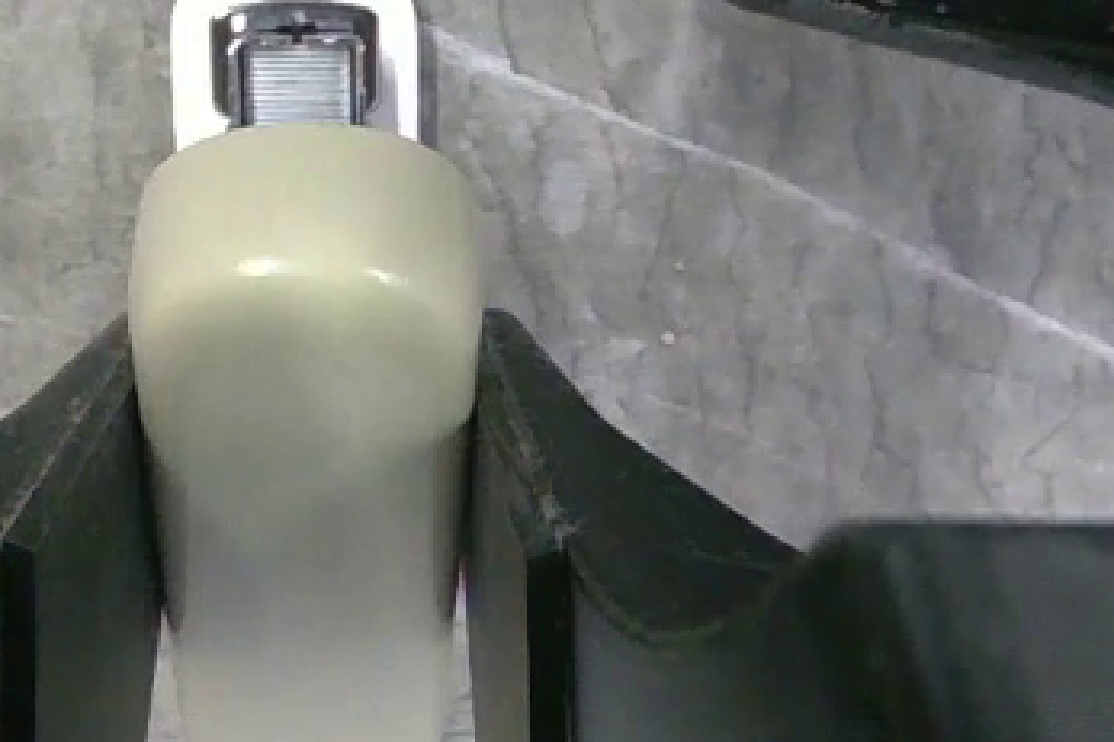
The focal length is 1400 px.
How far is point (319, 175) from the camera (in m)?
0.110
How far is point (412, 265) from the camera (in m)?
0.106
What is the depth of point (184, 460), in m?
0.116
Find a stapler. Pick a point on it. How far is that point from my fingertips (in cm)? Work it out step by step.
Where the fingertips would meet: pixel (324, 342), depth ~ 14.9 cm
Stapler: pixel (303, 367), depth ~ 10.6 cm
Forward = object depth - fingertip depth = 10.6 - 14.9 = -4.3 cm
Right of the fingertips ~ 0.0 cm
Down from the fingertips ~ -0.3 cm
Total distance = sqrt(forward**2 + right**2 + down**2) = sqrt((-4.3)**2 + 0.0**2 + (-0.3)**2) = 4.3 cm
